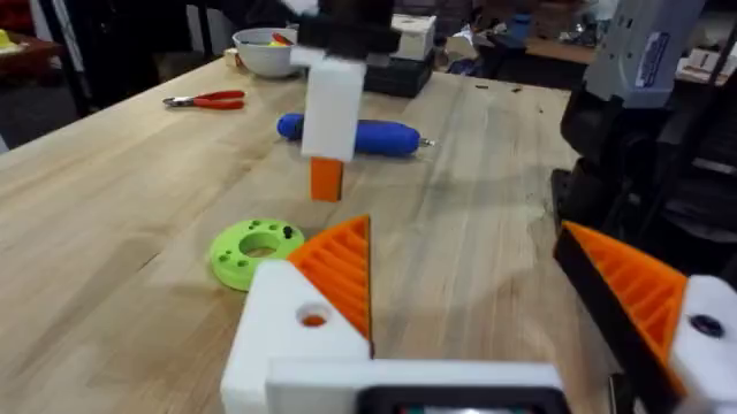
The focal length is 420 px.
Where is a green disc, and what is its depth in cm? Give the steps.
Location: (261, 239)
Edges: (216, 276), (282, 221)
Apparent size = √((282 - 216)² + (276 - 221)²) = 86 px
True size ≈ 8.6 cm
Distance from the camera = focal length · true size / apparent size = 420 · 8.6 / 86 = 42.0 cm
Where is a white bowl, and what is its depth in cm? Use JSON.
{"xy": [265, 58], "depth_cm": 79.7}
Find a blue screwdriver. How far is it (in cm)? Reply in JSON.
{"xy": [387, 138], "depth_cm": 57.7}
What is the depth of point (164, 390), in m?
0.296
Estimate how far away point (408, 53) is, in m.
0.794
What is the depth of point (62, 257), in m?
0.400
